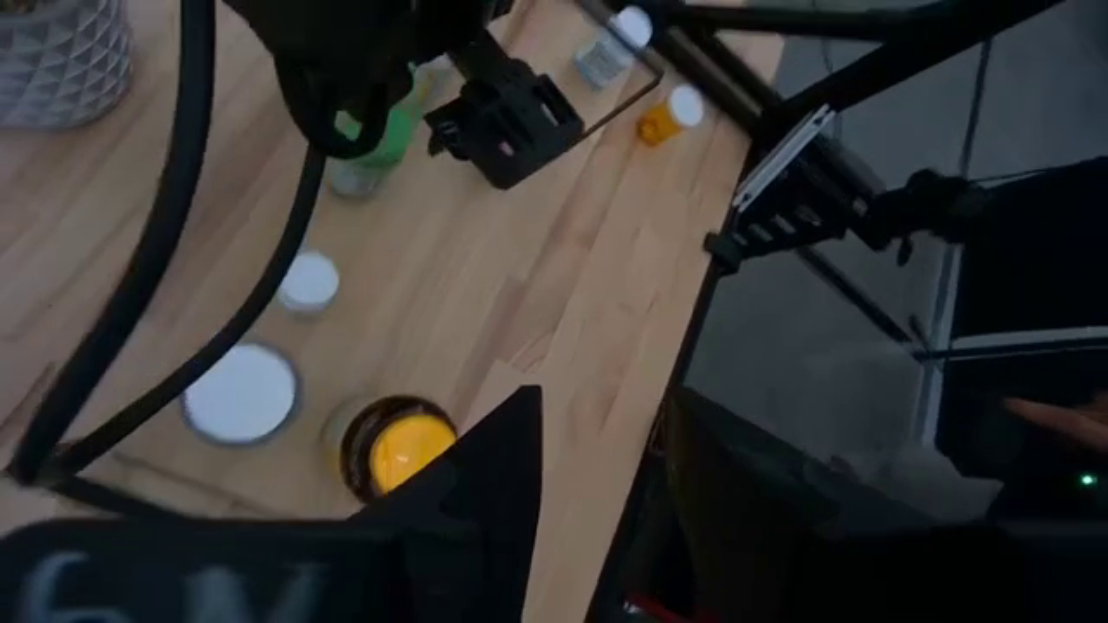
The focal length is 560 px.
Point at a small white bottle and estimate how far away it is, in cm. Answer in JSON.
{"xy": [601, 59], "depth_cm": 60.1}
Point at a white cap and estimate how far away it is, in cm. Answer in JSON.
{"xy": [239, 398], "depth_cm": 29.0}
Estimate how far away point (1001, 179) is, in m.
3.094
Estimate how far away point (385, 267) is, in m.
0.452
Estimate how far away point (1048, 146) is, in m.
3.426
